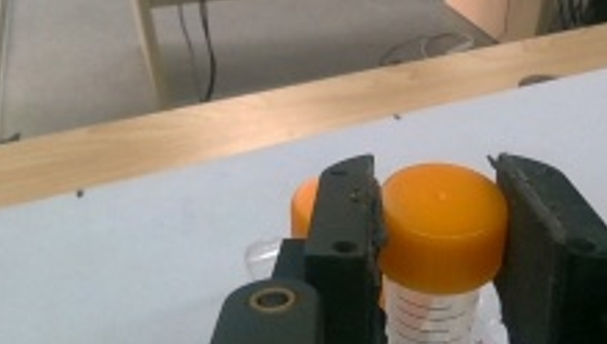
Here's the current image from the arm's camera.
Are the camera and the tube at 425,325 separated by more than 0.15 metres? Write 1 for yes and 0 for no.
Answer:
0
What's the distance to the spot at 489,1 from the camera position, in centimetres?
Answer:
200.5 centimetres
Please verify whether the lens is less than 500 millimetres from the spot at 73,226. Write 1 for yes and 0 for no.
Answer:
1
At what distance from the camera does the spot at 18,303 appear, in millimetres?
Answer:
285 millimetres
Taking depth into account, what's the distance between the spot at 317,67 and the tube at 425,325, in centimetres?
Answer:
187.0 centimetres
